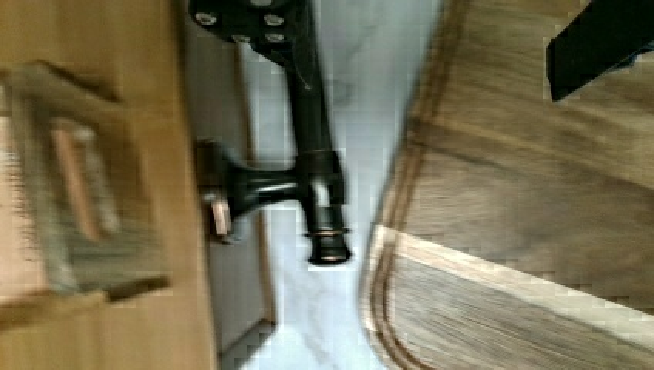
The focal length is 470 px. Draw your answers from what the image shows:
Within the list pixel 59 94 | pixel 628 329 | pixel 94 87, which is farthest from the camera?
pixel 628 329

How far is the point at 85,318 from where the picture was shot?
0.188 meters

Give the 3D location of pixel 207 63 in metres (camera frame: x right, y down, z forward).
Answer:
(-0.065, -0.060, 0.247)

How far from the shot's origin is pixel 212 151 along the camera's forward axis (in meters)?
0.221

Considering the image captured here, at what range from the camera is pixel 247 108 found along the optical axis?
319 mm

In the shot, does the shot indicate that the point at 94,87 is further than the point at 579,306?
No

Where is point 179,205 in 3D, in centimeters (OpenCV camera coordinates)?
(-6.2, 1.0, 19.2)

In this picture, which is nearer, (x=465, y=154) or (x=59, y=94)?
(x=59, y=94)

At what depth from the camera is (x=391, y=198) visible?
0.975ft

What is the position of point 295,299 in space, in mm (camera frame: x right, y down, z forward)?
(-25, 78, 312)

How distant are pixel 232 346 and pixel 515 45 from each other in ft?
0.796

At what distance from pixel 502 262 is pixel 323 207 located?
128mm

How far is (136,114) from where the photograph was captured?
196mm

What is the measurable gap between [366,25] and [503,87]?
0.325 feet

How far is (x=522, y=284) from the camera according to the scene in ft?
0.947

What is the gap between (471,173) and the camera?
296 millimetres

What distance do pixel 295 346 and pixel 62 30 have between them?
8.74 inches

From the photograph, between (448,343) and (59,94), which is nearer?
(59,94)

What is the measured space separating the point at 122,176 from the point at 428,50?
0.710 ft

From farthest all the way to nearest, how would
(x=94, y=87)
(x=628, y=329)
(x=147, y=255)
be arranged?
1. (x=628, y=329)
2. (x=94, y=87)
3. (x=147, y=255)

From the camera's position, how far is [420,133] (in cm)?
30.0

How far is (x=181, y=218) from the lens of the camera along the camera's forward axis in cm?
19.1

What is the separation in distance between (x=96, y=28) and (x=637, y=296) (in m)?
0.322
